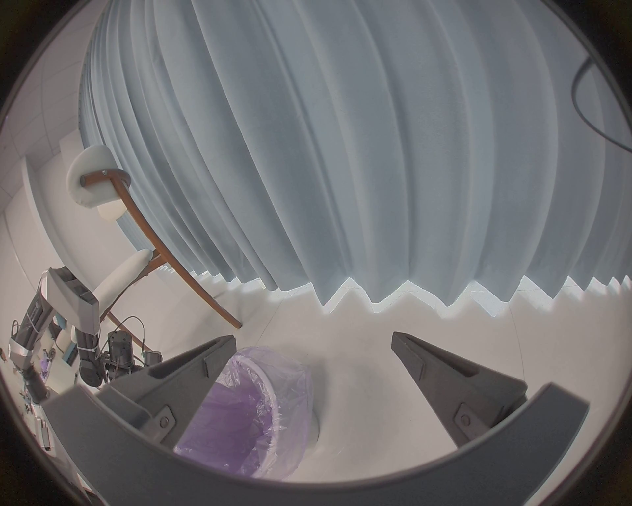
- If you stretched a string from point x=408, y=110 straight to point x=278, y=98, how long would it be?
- 27.6 centimeters
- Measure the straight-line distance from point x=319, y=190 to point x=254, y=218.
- 21.4 centimeters
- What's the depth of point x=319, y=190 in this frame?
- 42.5 centimeters
